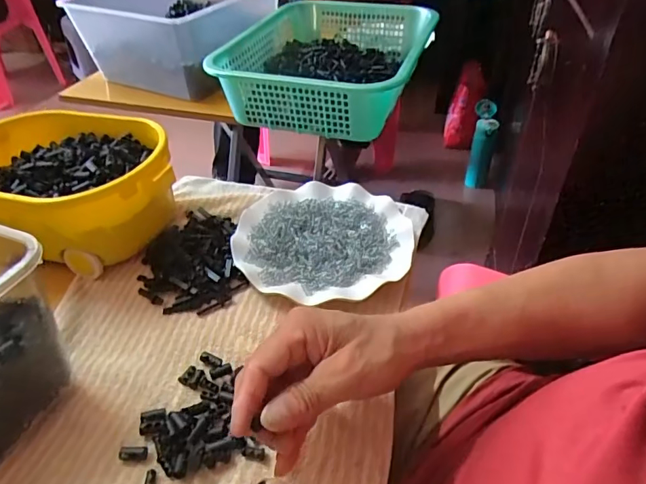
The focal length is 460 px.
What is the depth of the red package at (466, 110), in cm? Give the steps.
Edge pixels: (478, 62), (453, 148)
Actual span ≈ 31.5 cm
Span in pixels = √((478 − 453)² + (148 − 62)²) = 90 px
Depth = focal length × actual span / span in pixels = 460 × 31.5 / 90 = 161.0 cm
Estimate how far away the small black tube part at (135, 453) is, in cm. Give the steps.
Edge pixels: (118, 454), (148, 454)
Actual span ≈ 2.2 cm
Span in pixels = 148 − 118 = 30 px
Depth = focal length × actual span / span in pixels = 460 × 2.2 / 30 = 33.7 cm
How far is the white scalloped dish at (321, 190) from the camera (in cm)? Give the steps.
Edge pixels: (230, 243), (415, 243)
Actual span ≈ 19.6 cm
Span in pixels = 415 − 230 = 185 px
Depth = focal length × actual span / span in pixels = 460 × 19.6 / 185 = 48.7 cm
